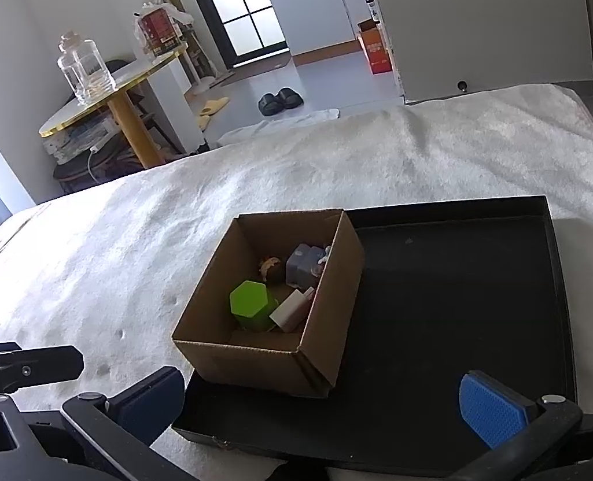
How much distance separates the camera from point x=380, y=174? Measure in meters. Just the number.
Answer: 0.703
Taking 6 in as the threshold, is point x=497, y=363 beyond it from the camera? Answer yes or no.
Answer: Yes.
